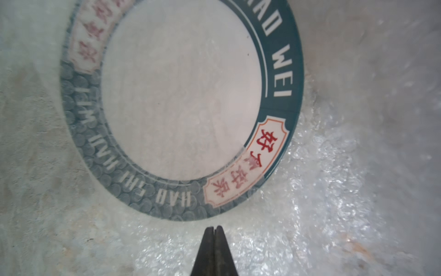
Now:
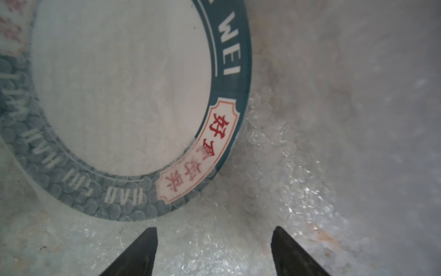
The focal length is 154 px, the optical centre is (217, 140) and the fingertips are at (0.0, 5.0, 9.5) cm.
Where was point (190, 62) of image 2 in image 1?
[243, 83]
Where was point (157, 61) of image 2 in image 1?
[212, 82]
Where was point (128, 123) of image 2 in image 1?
[182, 133]
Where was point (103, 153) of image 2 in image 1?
[158, 158]
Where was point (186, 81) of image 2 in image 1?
[238, 99]
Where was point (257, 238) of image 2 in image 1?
[295, 246]
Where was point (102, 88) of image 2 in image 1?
[161, 103]
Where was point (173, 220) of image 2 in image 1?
[219, 222]
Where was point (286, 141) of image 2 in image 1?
[325, 157]
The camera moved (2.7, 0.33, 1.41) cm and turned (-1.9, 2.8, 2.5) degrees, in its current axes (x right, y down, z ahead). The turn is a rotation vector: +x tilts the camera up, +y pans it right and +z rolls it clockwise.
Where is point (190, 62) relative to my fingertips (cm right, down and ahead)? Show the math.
In image 1: (243, 83)
Lens distortion: small
Corrected for the turn = (243, 83) rotated by (1.9, -2.8, -2.5) degrees = (233, 77)
Disparity in x = 233 - 190 = 43 px
Pixels from centre = 233 - 217 = 16 px
Depth = (focal length · move right - pixels from centre · move ahead) / disparity = (154 · 2.7 - 16 · 1.41) / 43 = (415.8 - 22.56) / 43 = 393.24 / 43 = 9.1 cm
Right of the camera ≈ -1.6 cm
Down from the camera ≈ -4.4 cm
From the fingertips = (right, down, depth) - fingertips = (-1.6, -4.4, 9.1) - (0.0, 5.0, 9.5) = (-1.6, -9.4, -0.4) cm
Between the fingers? no
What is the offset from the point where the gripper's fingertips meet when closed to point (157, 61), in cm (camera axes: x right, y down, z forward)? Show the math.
In image 1: (212, 82)
Lens distortion: small
Corrected for the turn = (212, 82) rotated by (1.9, -2.8, -2.5) degrees = (202, 76)
Disparity in x = 202 - 157 = 45 px
Pixels from centre = 202 - 217 = -15 px
Depth = (focal length · move right - pixels from centre · move ahead) / disparity = (154 · 2.7 - (-15) · 1.41) / 45 = (415.8 - (-21.15)) / 45 = 436.95 / 45 = 9.7 cm
Right of the camera ≈ -3.8 cm
Down from the camera ≈ -4.7 cm
From the fingertips = (right, down, depth) - fingertips = (-3.8, -4.7, 9.7) - (0.0, 5.0, 9.5) = (-3.8, -9.7, 0.2) cm
Between the fingers? no
